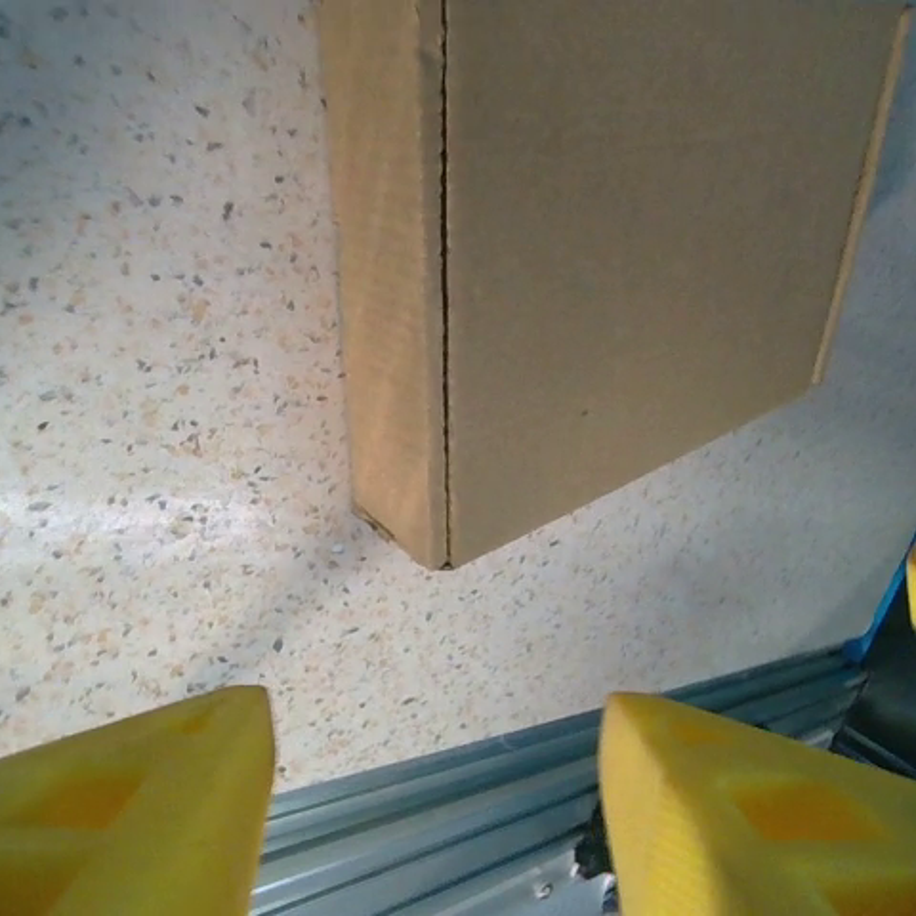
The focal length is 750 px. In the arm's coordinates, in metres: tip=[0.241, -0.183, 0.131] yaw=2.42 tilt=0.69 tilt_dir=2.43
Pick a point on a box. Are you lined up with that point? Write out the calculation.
Box: pixel (603, 199)
Spot straight below the gripper: (120, 425)
Offset right in the picture ~ 0.118 m
Offset up in the picture ~ 0.046 m
Picture right, in the arm's axes = (cos(yaw), sin(yaw)) = (cos(2.42), sin(2.42)) = (-0.751, 0.661)
Picture up, in the arm's axes = (-sin(yaw), cos(yaw)) = (-0.661, -0.751)
Move = offset right * picture right + offset up * picture up = 0.118 * (-0.751, 0.661) + 0.046 * (-0.661, -0.751) = (-0.119, 0.043) m
Target = tip + move = (0.241, -0.183) + (-0.119, 0.043) = (0.122, -0.140) m
Length of the move = sqrt((-0.119)**2 + 0.043**2) = 0.127 m
Lined up (within 0.02 m)? 0.127 >= 0.02, so no
